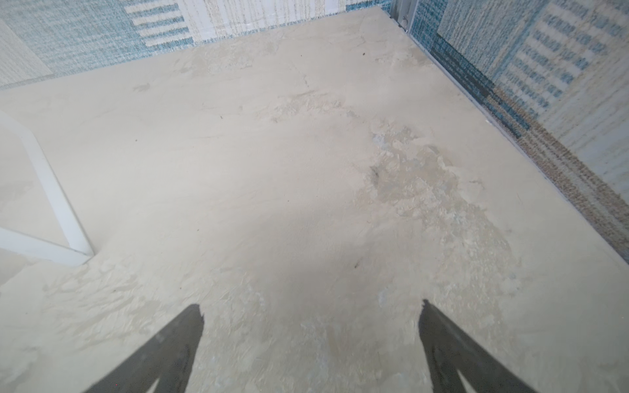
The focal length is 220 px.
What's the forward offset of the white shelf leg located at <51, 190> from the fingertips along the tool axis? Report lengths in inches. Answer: 5.3
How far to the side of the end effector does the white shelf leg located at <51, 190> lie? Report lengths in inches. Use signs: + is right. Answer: -9.9
